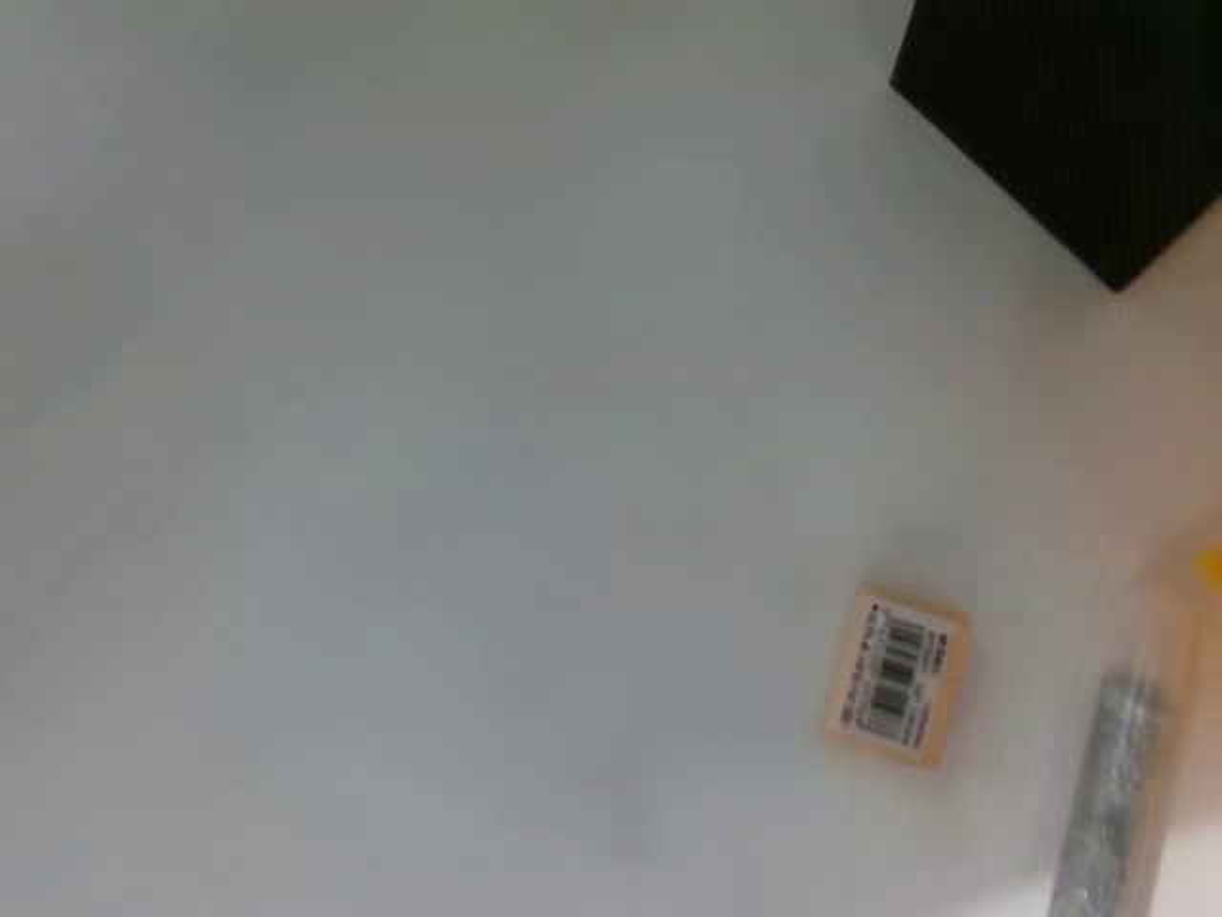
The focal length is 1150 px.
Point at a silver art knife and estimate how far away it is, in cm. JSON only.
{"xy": [1108, 801], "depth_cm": 22.7}
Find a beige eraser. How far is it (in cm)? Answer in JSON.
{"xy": [892, 679], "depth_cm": 23.0}
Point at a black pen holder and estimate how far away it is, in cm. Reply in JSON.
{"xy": [1070, 113], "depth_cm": 22.3}
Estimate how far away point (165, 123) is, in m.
0.277
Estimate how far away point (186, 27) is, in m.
0.283
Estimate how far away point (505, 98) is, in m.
0.275
